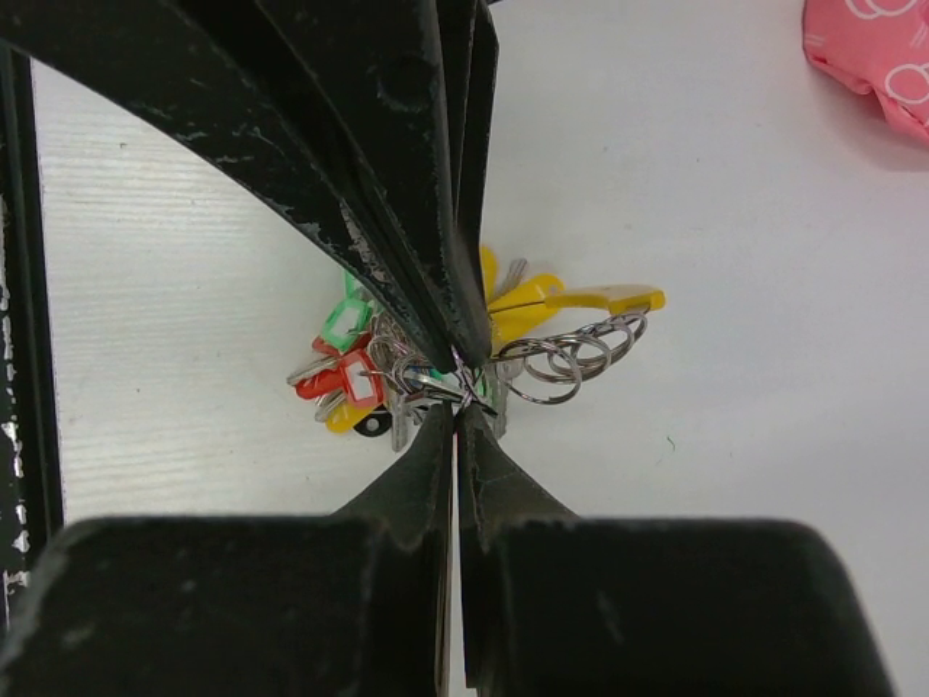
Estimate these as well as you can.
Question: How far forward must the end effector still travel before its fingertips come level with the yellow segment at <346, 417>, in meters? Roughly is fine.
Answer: 0.06 meters

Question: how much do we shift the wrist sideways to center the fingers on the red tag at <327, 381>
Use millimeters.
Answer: 61 millimeters to the left

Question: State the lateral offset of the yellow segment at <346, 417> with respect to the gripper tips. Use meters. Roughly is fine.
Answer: 0.05 meters to the left

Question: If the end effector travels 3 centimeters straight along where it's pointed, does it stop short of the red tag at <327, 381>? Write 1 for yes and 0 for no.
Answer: 1

